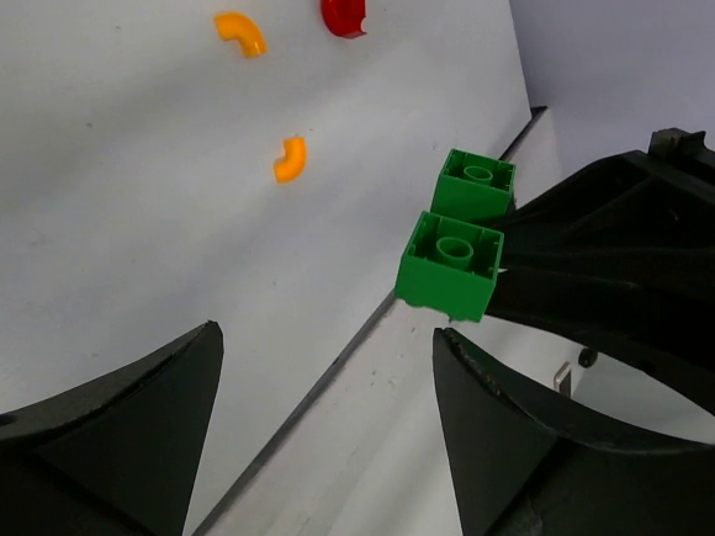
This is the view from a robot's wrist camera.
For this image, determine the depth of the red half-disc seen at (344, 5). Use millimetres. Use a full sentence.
The red half-disc seen at (344, 5) appears at a camera distance of 420 mm.
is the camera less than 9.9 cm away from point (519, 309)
no
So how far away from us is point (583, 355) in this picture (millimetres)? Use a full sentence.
The z-distance from the camera to point (583, 355) is 1027 mm.
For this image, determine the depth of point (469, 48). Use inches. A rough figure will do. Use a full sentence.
Along the camera's viewing axis, point (469, 48) is 24 in out.
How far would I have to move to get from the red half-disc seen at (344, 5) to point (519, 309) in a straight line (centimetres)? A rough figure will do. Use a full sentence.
The segment joining the red half-disc seen at (344, 5) and point (519, 309) has a length of 34 cm.
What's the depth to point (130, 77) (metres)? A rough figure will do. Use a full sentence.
Along the camera's viewing axis, point (130, 77) is 0.30 m out.
